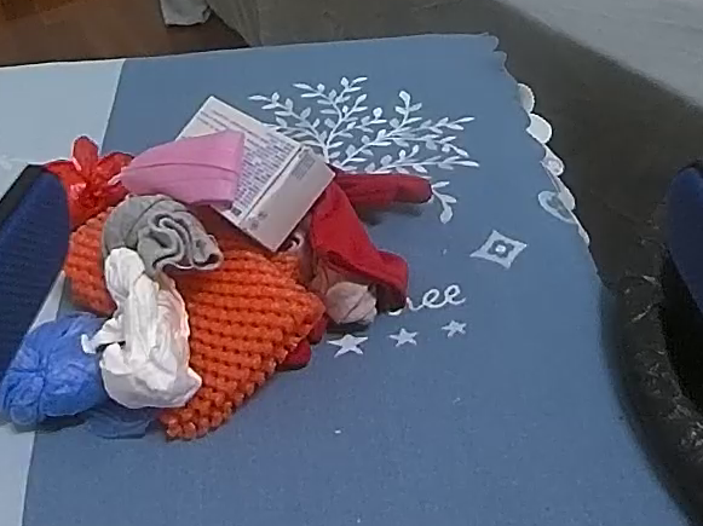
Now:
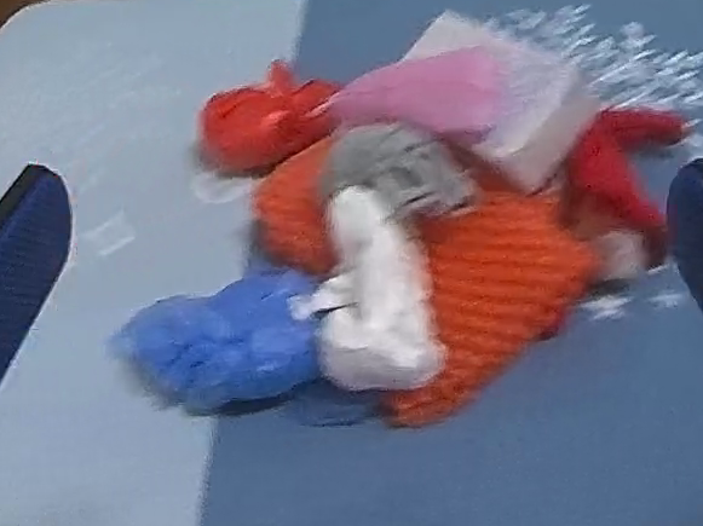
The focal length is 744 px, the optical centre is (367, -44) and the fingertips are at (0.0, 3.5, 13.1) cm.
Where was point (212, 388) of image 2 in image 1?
[25, 408]
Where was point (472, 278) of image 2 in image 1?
[222, 320]
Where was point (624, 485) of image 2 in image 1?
[353, 490]
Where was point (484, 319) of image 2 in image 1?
[231, 353]
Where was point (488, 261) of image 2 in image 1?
[234, 307]
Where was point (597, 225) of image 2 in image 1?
[330, 277]
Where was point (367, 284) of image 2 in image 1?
[130, 325]
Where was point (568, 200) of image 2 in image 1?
[309, 256]
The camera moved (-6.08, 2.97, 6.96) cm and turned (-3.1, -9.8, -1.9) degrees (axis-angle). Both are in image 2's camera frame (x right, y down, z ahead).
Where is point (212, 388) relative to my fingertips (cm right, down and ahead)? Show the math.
Same point in image 1: (25, 408)
Lens distortion: too large to triangulate
Depth by eye ≈ 24.4 cm
Right of the camera ≈ -5.9 cm
Down from the camera ≈ 16.4 cm
Offset = (right, down, depth) − fingertips = (-5.9, 16.4, 24.4) − (0.0, 3.5, 13.1) = (-5.9, 12.9, 11.3) cm
Between the fingers? no
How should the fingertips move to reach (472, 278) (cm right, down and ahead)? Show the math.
Same point in image 1: (222, 320)
Lens distortion: too large to triangulate
Depth by eye ≈ 27.6 cm
Right of the camera ≈ 4.2 cm
Down from the camera ≈ 12.9 cm
Offset = (right, down, depth) − fingertips = (4.2, 12.9, 27.6) − (0.0, 3.5, 13.1) = (4.2, 9.4, 14.5) cm
Between the fingers? no
